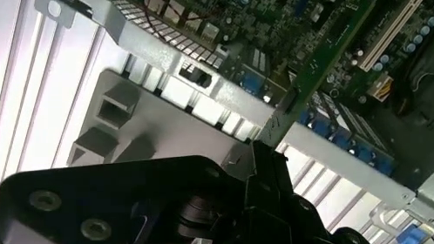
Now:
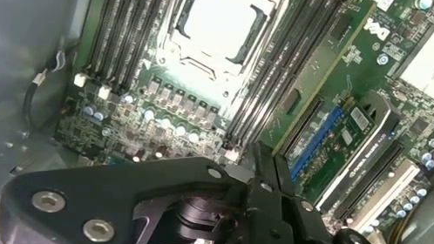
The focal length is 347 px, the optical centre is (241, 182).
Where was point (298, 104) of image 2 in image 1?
out of view
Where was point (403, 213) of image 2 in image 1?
[412, 47]
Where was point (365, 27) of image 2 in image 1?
out of view
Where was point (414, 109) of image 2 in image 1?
out of view
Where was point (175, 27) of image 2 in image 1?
out of view
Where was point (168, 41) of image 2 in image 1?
out of view
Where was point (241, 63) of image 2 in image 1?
out of view
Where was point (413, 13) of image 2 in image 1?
out of view
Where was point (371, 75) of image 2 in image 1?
out of view
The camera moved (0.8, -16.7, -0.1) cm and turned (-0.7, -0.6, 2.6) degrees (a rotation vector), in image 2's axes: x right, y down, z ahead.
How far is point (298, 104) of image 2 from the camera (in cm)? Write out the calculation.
Same point in image 1: out of view, so can't triangulate
Depth by eye ≈ 28.2 cm
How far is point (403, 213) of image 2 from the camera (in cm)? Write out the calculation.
Same point in image 1: (412, 47)
Lens distortion: small
Without the rotation = (412, 47) rotated by (0.7, 0.6, -2.6) degrees = (411, 34)
Shift in y = 34 - 213 = -179 px
Pixels from centre = 34 - 182 = -148 px
Depth = (focal length · move down - pixels from centre · move ahead) / shift = (347 · (-16.7) - (-148) · (-0.1)) / (-179) = (-5794.9 - 14.8) / (-179) = -5809.7 / (-179) = 32.5 cm
